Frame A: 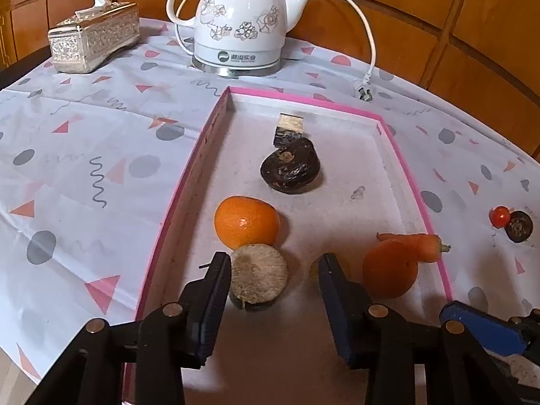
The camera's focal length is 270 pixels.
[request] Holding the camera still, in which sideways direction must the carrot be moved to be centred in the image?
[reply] left
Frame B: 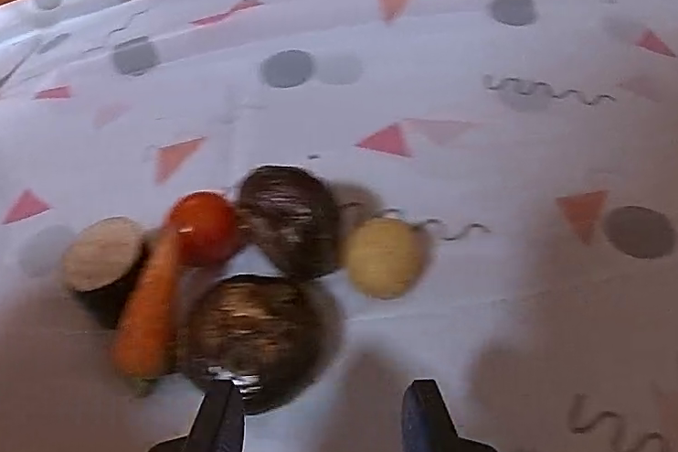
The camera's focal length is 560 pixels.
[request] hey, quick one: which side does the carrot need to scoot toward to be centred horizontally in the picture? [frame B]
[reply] right
